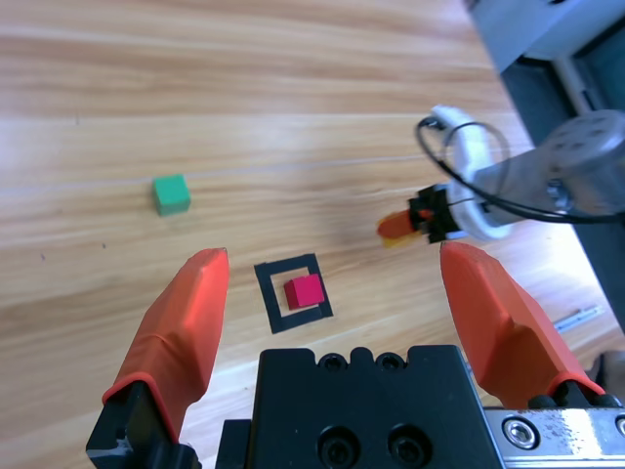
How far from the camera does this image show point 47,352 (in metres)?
0.432

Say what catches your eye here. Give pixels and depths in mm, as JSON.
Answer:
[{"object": "green cube", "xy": [172, 193], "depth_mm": 509}, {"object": "red cube", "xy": [305, 290], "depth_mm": 543}]

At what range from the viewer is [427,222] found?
0.453 m

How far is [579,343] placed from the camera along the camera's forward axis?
2.540ft

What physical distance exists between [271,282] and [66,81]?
413mm

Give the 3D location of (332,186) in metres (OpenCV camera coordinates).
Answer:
(0.036, -0.089, 0.668)

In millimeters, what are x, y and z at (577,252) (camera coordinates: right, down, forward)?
(612, 35, 875)

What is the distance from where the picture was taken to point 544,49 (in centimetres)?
240.7

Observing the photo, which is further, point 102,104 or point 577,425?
point 102,104

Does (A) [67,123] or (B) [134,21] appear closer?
(A) [67,123]

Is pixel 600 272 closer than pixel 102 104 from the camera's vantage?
No

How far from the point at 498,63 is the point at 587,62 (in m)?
0.893

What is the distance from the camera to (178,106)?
60.2 cm

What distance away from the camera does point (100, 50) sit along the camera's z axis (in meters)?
0.581

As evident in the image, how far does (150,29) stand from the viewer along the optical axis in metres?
0.629

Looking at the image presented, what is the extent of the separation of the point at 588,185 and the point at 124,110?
583 mm

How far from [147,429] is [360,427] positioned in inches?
1.75

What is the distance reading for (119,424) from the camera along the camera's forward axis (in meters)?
0.070
